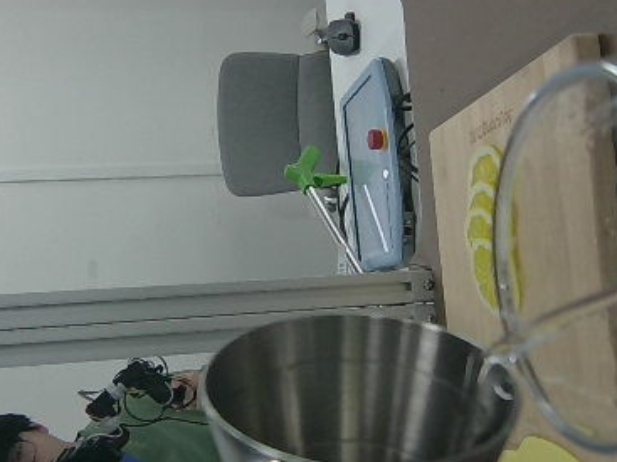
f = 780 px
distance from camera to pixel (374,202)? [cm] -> around 115.5 centimeters
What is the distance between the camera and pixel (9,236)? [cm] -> around 251.5 centimeters
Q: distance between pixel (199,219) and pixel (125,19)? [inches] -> around 29.3 inches
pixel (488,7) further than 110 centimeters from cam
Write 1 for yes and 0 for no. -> 0
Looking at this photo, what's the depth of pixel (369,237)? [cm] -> around 120.0 centimeters
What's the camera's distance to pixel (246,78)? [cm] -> around 232.3 centimeters
